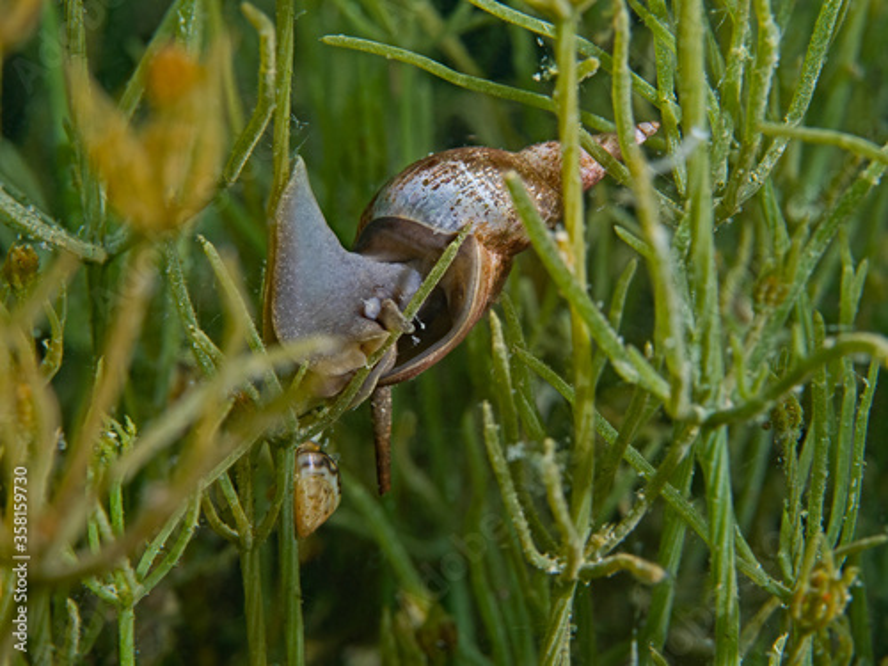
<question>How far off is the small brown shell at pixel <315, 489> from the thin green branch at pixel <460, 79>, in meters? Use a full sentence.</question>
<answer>Between the thin green branch at pixel <460, 79> and the small brown shell at pixel <315, 489>, the distance is 0.054 metres.</answer>
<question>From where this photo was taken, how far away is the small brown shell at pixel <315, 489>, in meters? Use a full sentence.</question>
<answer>Looking through the camera, the small brown shell at pixel <315, 489> is about 0.171 metres away.</answer>
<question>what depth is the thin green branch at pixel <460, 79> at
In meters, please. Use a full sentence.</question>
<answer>The depth of the thin green branch at pixel <460, 79> is 0.161 metres.</answer>
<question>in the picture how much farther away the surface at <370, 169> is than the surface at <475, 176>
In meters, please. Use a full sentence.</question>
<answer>The extra depth of the surface at <370, 169> over the surface at <475, 176> is 0.061 metres.</answer>
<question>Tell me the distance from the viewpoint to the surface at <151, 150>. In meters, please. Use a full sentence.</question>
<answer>Seen from the camera, the surface at <151, 150> lies at a depth of 0.108 metres.</answer>
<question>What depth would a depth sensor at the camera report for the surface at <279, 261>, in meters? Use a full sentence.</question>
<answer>The surface at <279, 261> sits 0.170 metres from the camera.</answer>
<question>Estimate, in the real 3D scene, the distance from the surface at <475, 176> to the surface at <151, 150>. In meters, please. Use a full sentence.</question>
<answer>Measured in 3D, the distance from the surface at <475, 176> to the surface at <151, 150> is 0.083 metres.</answer>
